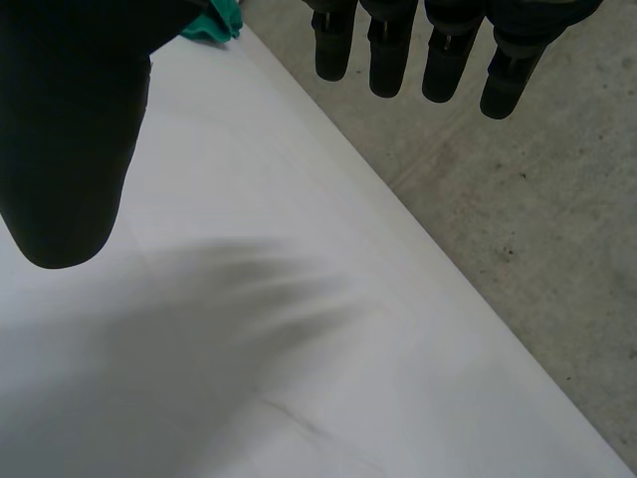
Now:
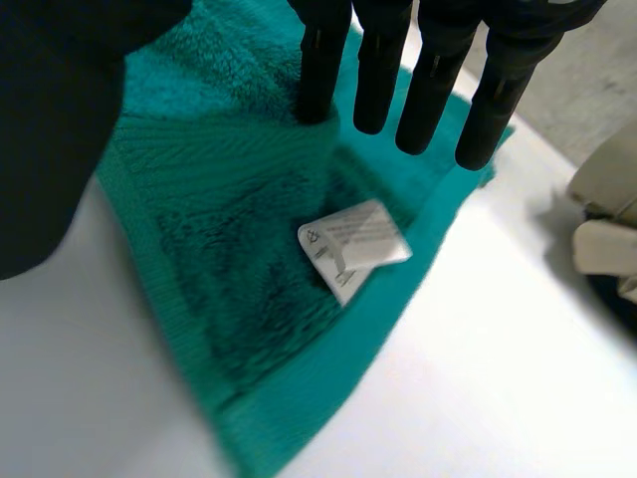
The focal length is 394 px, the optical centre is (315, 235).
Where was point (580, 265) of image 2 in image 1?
out of view
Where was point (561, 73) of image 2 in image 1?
[583, 326]
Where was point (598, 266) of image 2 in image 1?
out of view
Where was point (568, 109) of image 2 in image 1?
[591, 365]
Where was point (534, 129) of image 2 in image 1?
[553, 377]
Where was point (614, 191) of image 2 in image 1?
out of view
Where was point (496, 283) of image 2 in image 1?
out of view
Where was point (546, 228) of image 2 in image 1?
out of view
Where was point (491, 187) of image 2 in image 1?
out of view
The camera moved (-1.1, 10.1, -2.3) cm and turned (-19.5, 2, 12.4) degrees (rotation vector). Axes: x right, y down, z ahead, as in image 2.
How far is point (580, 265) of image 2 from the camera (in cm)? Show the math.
Same point in image 1: out of view, so can't triangulate
Depth by eye ≈ 22.9 cm
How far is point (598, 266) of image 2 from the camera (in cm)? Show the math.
Same point in image 1: out of view, so can't triangulate
Depth by eye ≈ 22.3 cm
